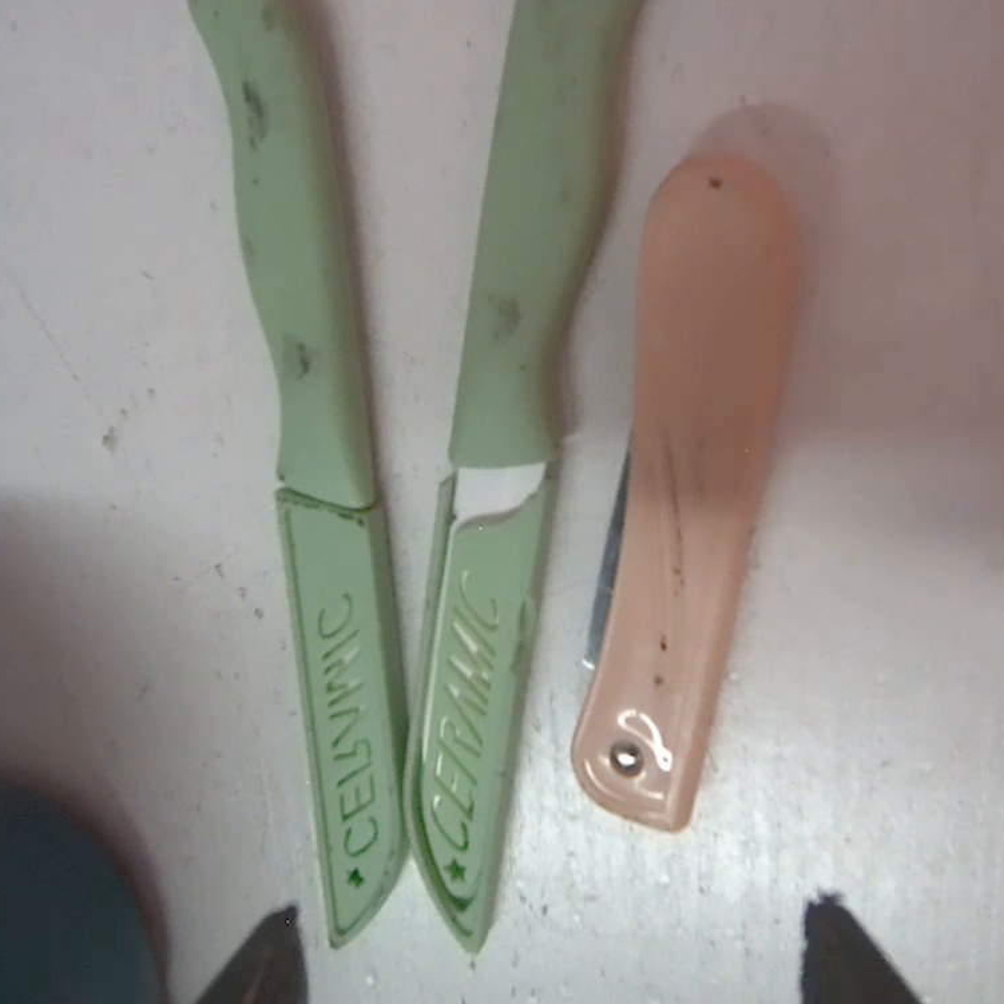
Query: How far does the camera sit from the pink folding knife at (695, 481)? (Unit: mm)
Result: It's about 140 mm away.
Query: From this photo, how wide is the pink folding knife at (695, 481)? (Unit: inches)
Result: Around 0.8 in, I'd say.
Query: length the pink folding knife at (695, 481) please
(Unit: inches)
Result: Around 4.1 in, longest side.
